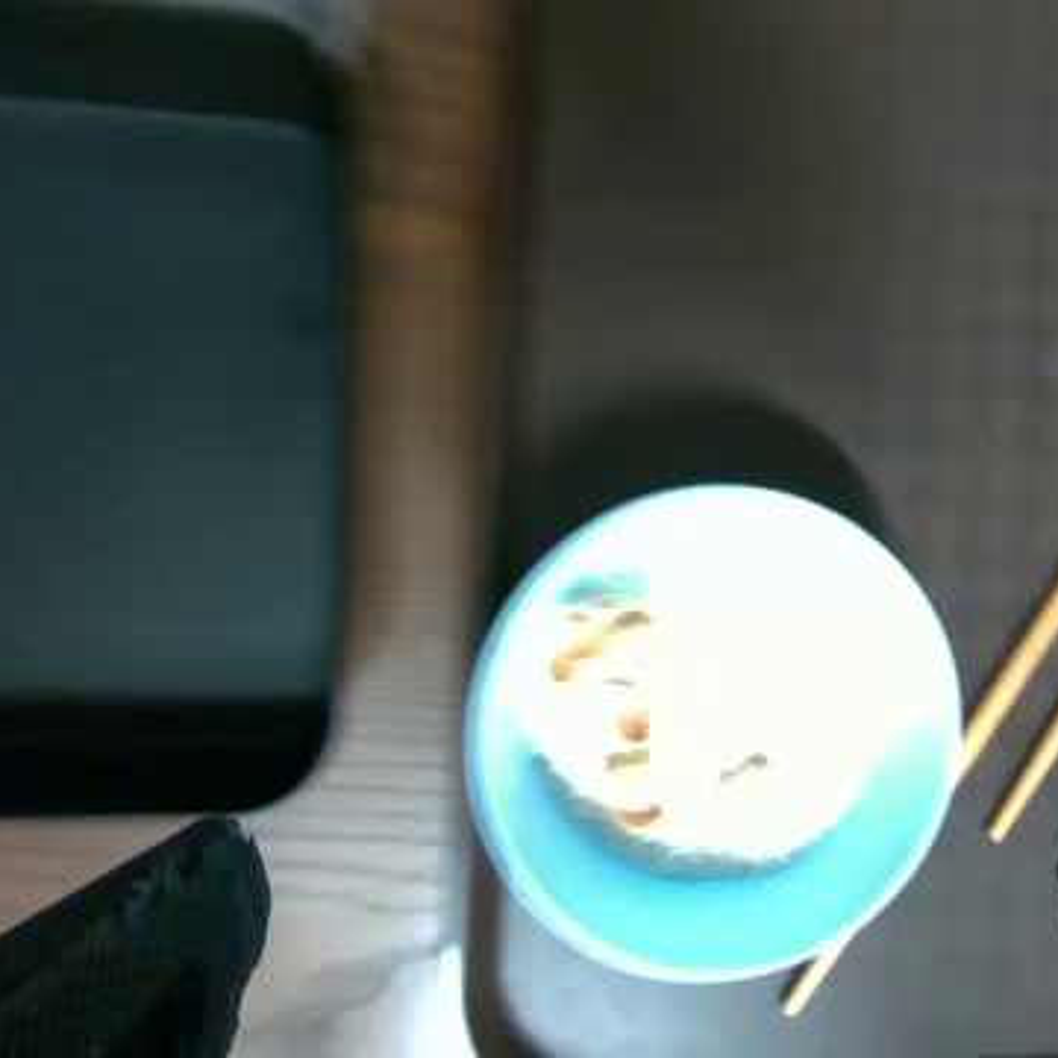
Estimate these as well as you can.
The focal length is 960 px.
required jaw opening for the small light-blue bowl @ (671,927) ... 12 centimeters
distance the black tray @ (906,221) to the small light-blue bowl @ (671,927) ... 21 centimeters
which farther the small light-blue bowl @ (671,927) vs the black tray @ (906,221) ... the black tray
